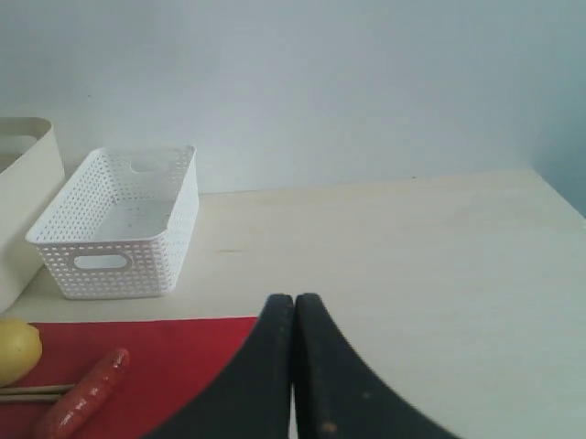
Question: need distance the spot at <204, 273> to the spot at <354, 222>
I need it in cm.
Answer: About 21.1 cm

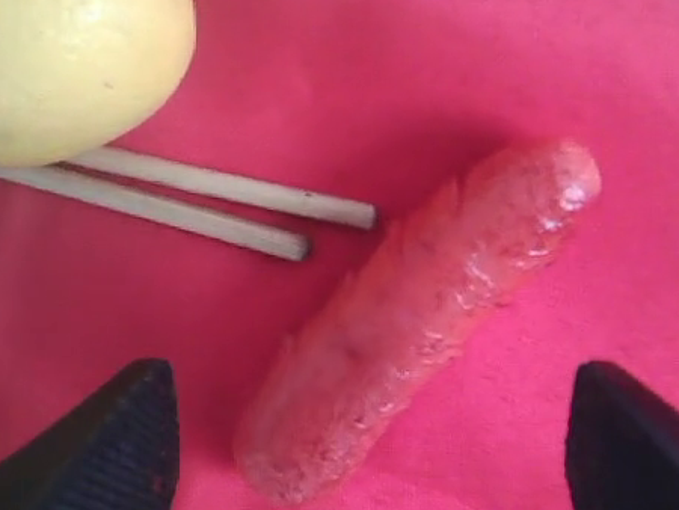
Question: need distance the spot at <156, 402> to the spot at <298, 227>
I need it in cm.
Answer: About 6.8 cm

